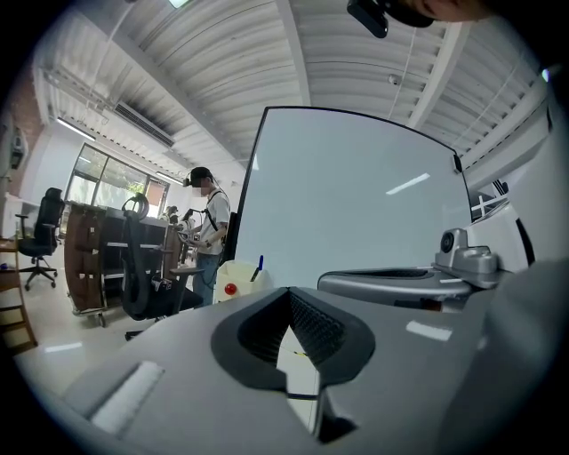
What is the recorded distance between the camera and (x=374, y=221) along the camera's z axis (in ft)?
1.34

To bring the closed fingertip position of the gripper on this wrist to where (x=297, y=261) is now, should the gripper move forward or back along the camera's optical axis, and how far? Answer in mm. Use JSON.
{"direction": "forward", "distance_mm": 311}

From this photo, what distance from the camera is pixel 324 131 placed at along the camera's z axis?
0.49 metres

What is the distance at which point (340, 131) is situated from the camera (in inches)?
18.96

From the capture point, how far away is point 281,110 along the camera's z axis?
0.54 m

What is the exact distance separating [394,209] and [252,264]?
54.1cm

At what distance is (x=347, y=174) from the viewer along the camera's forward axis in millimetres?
447

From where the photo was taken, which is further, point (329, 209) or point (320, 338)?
point (329, 209)

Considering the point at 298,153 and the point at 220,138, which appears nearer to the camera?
the point at 298,153

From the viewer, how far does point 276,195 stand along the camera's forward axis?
466 mm

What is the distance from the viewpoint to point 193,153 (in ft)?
9.38

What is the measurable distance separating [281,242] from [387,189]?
43.4 centimetres

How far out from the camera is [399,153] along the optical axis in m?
0.43

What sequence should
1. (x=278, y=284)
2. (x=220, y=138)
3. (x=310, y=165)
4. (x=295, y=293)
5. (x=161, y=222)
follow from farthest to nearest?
(x=220, y=138), (x=161, y=222), (x=310, y=165), (x=278, y=284), (x=295, y=293)

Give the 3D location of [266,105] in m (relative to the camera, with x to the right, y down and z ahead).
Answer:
(-0.275, -1.773, 1.563)

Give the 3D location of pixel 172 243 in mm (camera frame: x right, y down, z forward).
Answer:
(-1422, 229, 1404)

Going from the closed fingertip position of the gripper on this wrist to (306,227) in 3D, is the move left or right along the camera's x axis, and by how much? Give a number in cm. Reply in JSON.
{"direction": "right", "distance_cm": 6.1}

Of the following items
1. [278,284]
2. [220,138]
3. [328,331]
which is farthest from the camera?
[220,138]

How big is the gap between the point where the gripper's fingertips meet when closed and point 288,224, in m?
0.34

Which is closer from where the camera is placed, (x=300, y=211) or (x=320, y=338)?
(x=320, y=338)

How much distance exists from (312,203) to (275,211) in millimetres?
130

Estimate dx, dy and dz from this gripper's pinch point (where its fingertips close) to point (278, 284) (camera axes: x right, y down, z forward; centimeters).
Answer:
(-2.9, 13.9, 30.5)

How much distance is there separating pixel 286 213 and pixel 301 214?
0.167 ft

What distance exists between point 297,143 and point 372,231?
44.0 centimetres

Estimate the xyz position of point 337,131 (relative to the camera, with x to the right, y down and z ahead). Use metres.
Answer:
(0.224, -0.408, 0.484)

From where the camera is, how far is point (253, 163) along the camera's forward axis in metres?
0.50

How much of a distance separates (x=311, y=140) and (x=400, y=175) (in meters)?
0.39
